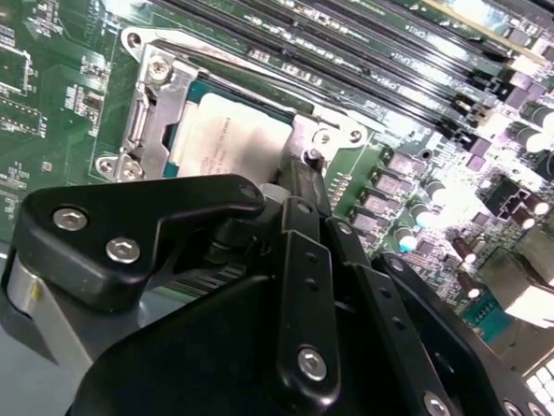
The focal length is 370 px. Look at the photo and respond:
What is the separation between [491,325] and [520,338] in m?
0.015

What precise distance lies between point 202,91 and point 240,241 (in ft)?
0.215

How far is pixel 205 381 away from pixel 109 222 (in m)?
0.040

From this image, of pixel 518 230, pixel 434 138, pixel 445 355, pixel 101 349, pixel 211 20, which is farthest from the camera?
pixel 518 230

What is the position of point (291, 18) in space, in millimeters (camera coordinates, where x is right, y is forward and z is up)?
(5, 132, 68)

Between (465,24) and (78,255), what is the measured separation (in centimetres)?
14.5

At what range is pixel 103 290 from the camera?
0.070 metres

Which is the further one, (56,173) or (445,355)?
(56,173)

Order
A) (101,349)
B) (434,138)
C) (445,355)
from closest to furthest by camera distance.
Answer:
(101,349) → (445,355) → (434,138)

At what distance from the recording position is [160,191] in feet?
0.315

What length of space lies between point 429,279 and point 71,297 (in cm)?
17.1

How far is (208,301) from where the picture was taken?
0.255 ft

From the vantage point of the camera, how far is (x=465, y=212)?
0.173 m

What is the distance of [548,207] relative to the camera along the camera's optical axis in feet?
0.554

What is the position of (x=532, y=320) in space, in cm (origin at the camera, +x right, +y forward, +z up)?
(11.3, 16.4, -5.0)

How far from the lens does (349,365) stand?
7.8 centimetres

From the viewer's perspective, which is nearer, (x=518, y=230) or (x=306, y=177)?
(x=306, y=177)

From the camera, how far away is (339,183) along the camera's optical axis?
167 mm

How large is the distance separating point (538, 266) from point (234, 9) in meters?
0.167

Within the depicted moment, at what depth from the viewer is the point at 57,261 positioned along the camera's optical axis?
70 millimetres

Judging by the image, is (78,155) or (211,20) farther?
(78,155)

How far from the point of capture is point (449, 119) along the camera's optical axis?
14.7 cm

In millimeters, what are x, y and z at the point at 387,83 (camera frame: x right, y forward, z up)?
(43, 143, 48)
